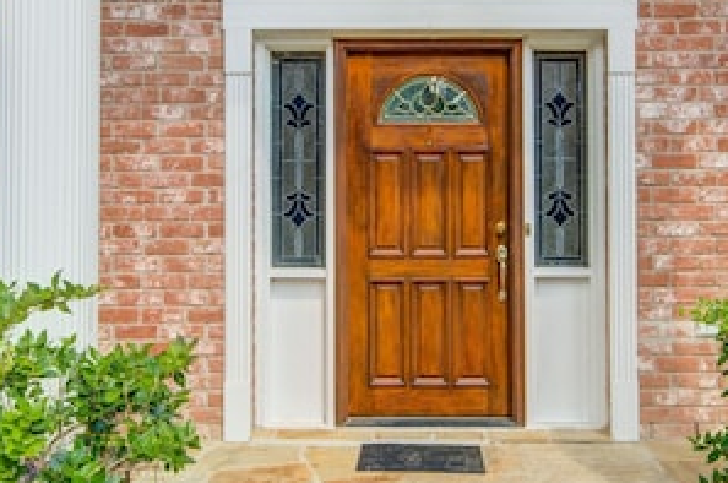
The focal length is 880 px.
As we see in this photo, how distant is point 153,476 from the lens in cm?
435

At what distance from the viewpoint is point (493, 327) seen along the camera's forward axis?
4.99 metres

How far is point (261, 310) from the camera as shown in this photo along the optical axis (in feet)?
16.4

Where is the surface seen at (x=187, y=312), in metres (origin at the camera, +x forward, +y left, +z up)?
(4.92, 0.96, -0.38)

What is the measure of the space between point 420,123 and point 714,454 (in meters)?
2.45

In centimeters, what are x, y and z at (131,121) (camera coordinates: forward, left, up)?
(487, 127, 66)

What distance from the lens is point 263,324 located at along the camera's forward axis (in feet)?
16.5

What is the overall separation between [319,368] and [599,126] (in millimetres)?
2074

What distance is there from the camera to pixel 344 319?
4.99 m

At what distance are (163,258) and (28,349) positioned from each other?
2103 mm

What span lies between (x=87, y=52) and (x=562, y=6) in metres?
2.52

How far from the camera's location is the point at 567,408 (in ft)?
16.4

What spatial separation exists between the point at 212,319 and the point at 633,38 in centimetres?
276

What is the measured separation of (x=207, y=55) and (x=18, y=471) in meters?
2.82

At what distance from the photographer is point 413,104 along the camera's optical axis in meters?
4.91

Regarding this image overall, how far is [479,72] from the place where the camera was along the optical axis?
488 cm

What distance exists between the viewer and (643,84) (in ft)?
15.5

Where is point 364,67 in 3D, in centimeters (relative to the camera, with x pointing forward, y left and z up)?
(490, 0, 98)
